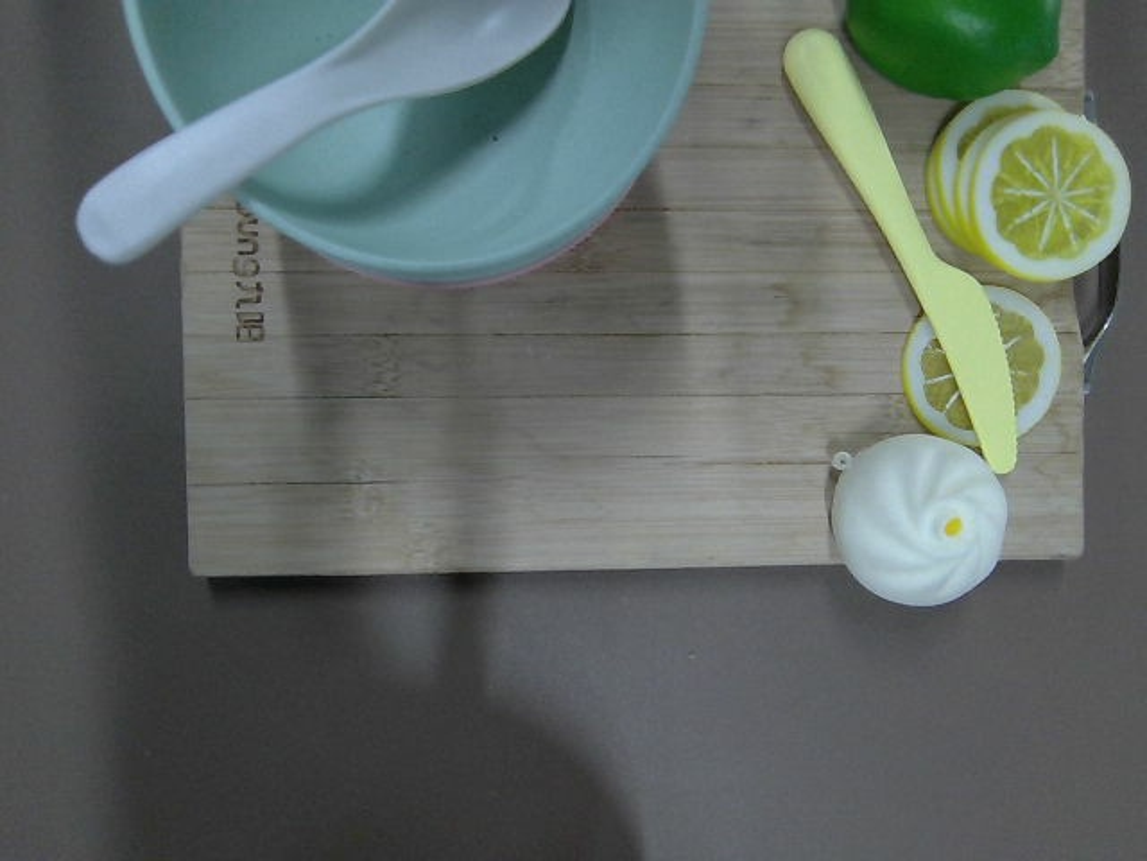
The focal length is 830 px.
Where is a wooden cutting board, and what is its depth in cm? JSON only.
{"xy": [638, 404], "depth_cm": 30.3}
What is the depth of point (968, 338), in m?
0.298
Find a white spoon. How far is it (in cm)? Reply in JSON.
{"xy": [420, 45], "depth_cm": 22.3}
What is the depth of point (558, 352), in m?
0.301
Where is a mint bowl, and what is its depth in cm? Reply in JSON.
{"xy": [468, 187], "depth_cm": 24.4}
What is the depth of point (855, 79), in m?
0.295
